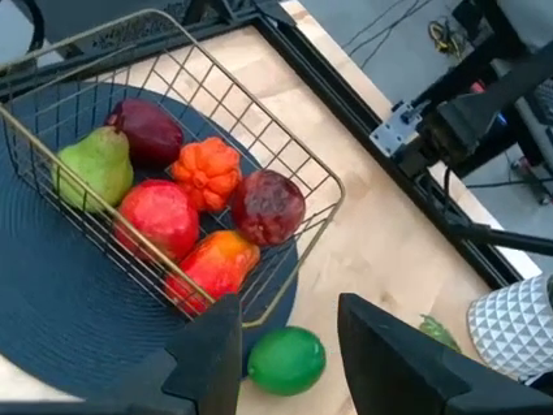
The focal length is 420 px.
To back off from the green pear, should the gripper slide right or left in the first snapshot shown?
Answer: Right
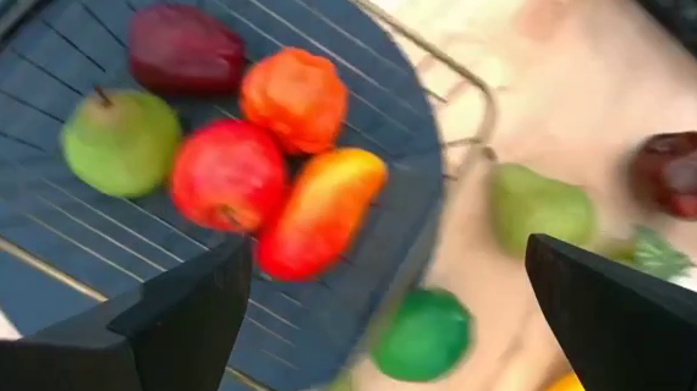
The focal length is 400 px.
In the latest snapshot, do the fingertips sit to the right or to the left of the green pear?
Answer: Right
